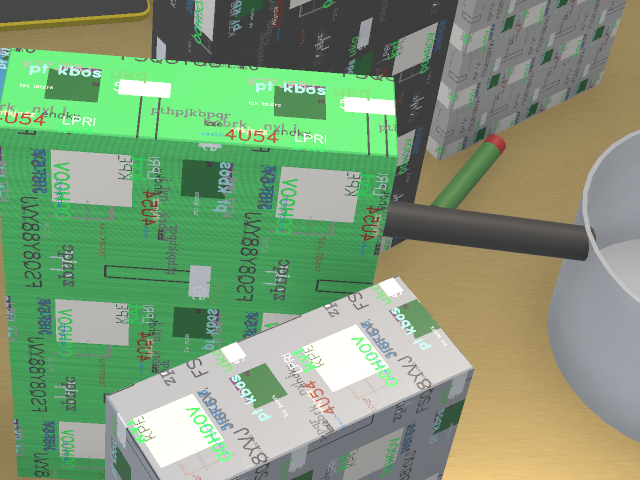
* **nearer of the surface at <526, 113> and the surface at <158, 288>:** the surface at <158, 288>
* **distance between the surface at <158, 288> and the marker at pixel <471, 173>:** 383mm
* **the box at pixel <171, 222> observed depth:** 755mm
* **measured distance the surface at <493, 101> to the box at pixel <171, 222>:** 438mm
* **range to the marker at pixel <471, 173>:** 1114mm
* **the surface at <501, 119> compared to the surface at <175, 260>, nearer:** the surface at <175, 260>
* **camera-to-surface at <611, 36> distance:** 1180mm
